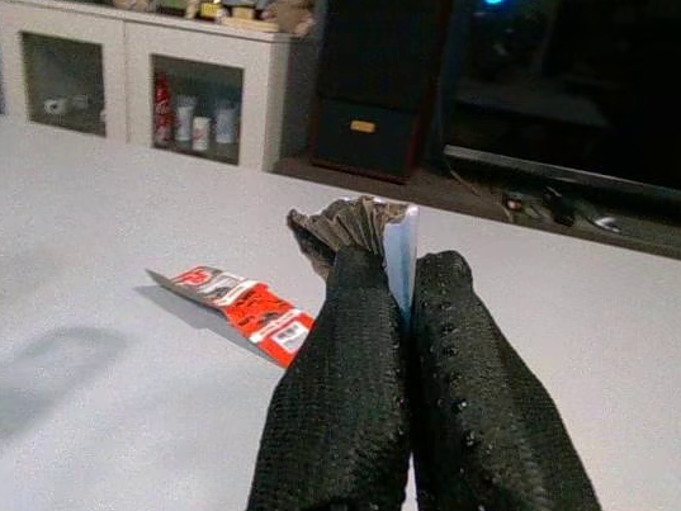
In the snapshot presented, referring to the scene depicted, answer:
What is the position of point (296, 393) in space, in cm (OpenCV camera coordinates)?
(-0.5, 1.7, 6.3)

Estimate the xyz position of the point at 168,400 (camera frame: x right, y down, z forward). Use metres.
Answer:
(-0.098, 0.082, 0.300)

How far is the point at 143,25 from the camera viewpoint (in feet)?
3.68

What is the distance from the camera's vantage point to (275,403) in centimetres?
6.5

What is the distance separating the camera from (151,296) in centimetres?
40.0

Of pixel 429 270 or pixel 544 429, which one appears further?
pixel 429 270

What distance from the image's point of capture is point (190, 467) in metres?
0.26

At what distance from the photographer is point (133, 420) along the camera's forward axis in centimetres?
28.3

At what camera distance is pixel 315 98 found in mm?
1121

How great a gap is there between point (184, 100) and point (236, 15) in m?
0.29

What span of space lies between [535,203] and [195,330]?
94.3 centimetres

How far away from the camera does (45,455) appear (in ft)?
0.84

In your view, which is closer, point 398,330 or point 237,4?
point 398,330

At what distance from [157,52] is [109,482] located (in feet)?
3.60

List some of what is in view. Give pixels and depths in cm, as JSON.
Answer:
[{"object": "small crumpled wrapper scrap", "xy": [362, 227], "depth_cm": 9.7}]

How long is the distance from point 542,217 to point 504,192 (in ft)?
0.45

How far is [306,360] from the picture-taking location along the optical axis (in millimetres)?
67

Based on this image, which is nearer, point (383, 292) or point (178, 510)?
point (383, 292)
